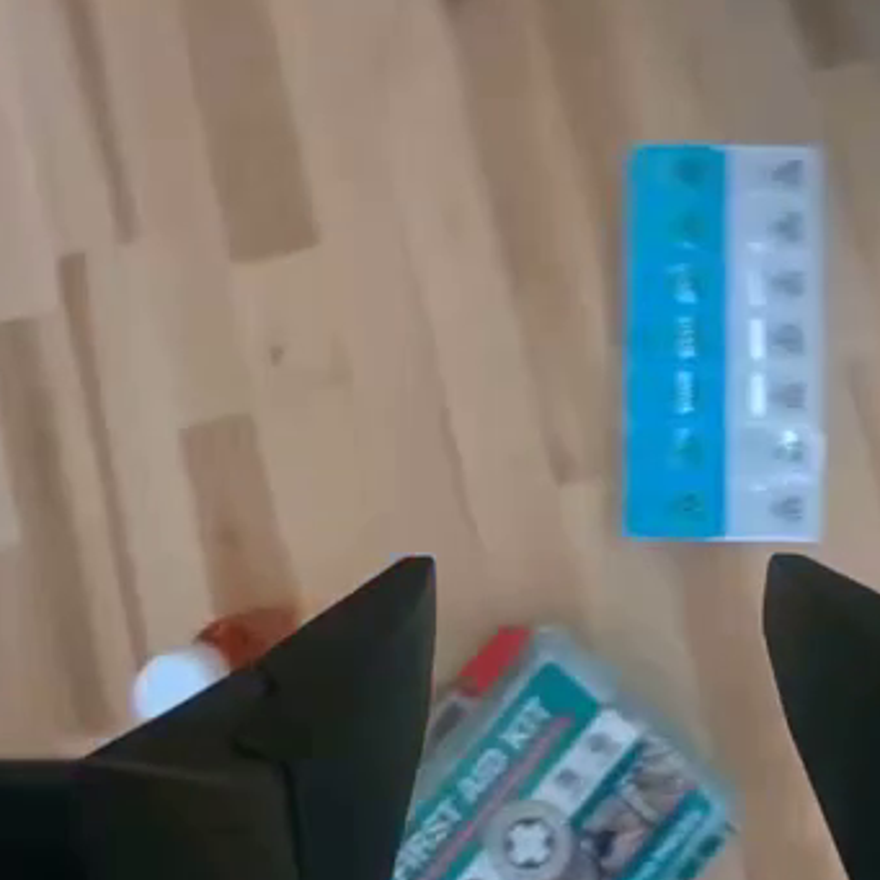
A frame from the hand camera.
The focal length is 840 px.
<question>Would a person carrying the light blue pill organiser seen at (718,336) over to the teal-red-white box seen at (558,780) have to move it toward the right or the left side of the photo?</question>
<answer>left</answer>
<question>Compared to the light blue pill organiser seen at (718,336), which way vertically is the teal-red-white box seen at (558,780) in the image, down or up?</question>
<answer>down</answer>
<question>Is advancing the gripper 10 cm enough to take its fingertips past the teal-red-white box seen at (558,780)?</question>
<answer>no</answer>
